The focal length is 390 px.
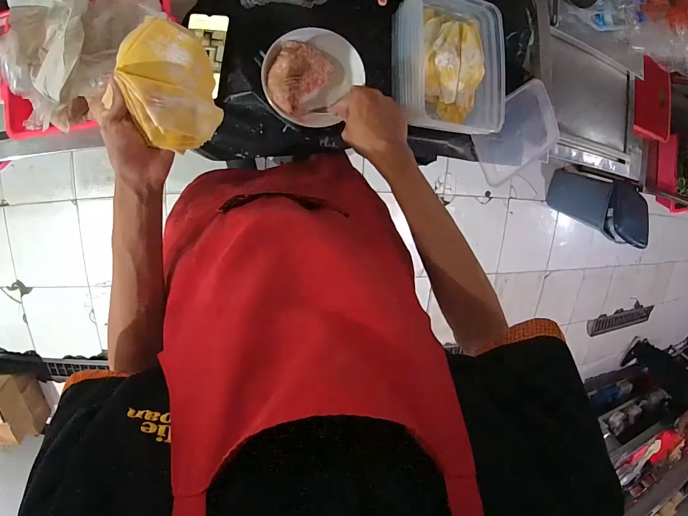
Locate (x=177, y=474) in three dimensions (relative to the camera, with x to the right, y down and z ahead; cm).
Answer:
(-9.3, 12.9, 18.5)

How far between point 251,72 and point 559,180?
1.877 meters

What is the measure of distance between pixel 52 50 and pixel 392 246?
532 millimetres

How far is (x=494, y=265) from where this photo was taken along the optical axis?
1965 mm

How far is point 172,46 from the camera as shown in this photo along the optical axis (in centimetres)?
33.6

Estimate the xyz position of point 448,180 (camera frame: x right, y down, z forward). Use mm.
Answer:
(485, -351, 1695)

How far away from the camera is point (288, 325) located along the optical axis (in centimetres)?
27.9

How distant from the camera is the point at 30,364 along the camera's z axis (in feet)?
4.684

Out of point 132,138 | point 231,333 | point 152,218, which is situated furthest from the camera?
point 152,218

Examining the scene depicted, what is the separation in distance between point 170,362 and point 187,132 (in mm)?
243

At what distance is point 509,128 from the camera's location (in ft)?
2.412

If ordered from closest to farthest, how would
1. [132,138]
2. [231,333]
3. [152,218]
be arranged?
1. [231,333]
2. [132,138]
3. [152,218]

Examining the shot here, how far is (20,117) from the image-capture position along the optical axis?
41.9 cm

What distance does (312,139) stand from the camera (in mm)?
640

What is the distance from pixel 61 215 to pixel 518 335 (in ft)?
5.485

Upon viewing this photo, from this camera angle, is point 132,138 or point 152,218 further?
point 152,218

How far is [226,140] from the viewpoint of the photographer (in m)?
0.617

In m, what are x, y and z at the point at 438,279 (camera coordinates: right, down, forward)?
(0.120, 0.027, 0.477)

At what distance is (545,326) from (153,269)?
0.448 metres

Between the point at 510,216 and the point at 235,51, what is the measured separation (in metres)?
1.664

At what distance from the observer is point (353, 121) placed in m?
0.483

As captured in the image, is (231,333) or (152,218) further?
(152,218)
